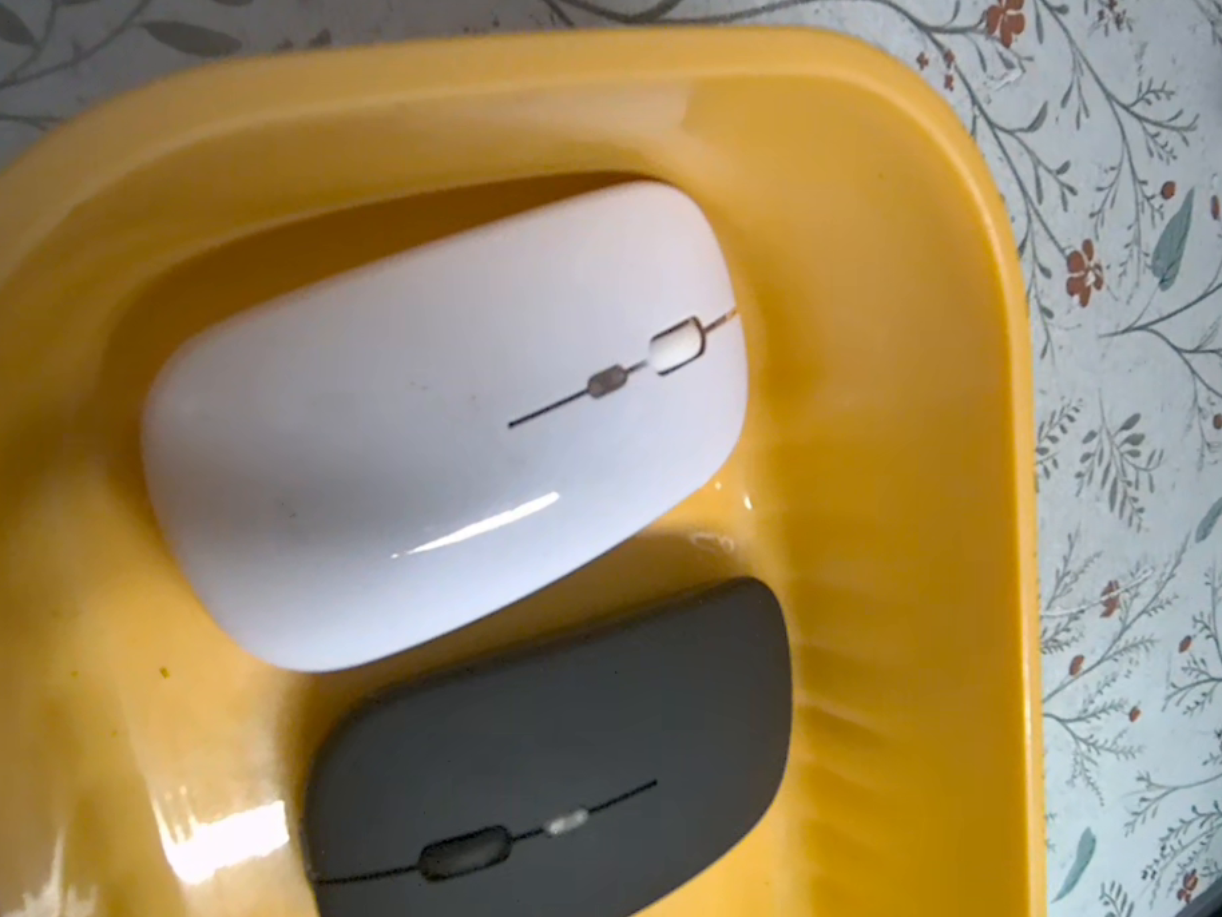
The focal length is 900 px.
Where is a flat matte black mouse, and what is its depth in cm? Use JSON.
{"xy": [544, 781], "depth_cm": 15.7}
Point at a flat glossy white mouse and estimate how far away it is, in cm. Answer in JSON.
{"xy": [433, 429], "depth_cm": 13.7}
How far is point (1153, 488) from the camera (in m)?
0.305
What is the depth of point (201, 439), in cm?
12.7
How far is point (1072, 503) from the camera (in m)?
0.282
